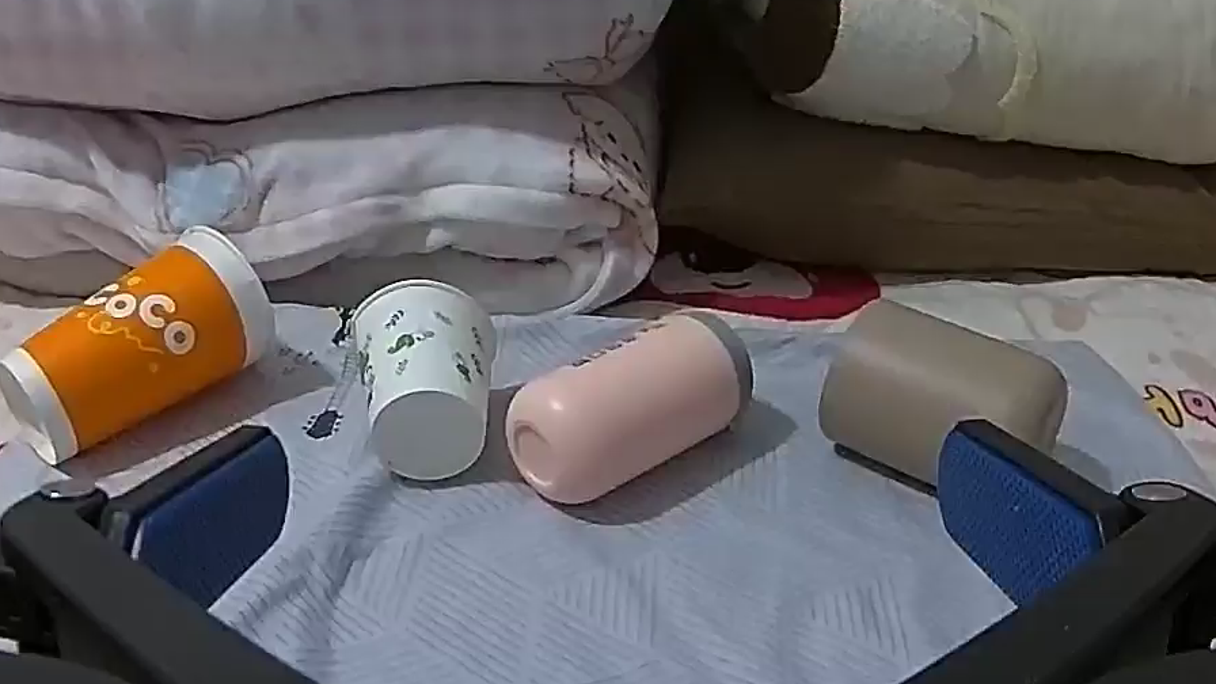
Rotate the picture 90 degrees anticlockwise: which edge, top or bottom, is the white paper cup @ (421,338) now closer to? -> Bottom.
Were the pink tumbler and the white paper cup @ (421,338) swapped, would the camera then see the white paper cup @ (421,338) to the right or left of the pink tumbler? -> Right.
In the image, which direction should the orange CoCo cup @ (187,319) be nudged to increase its distance from the pink tumbler, left or right? -> Left.
Could the gripper sweep through the whole left half of the photo and hit the orange CoCo cup @ (187,319)? -> Yes.
